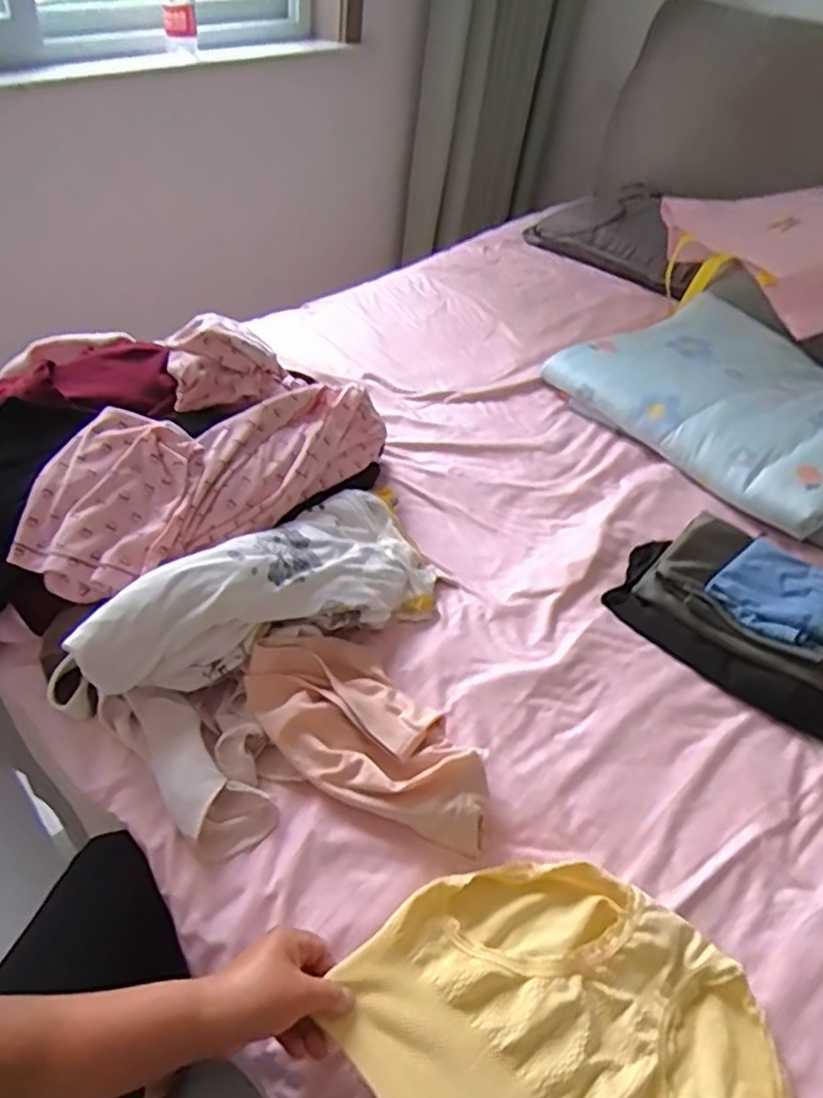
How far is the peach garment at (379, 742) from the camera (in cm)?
67.3
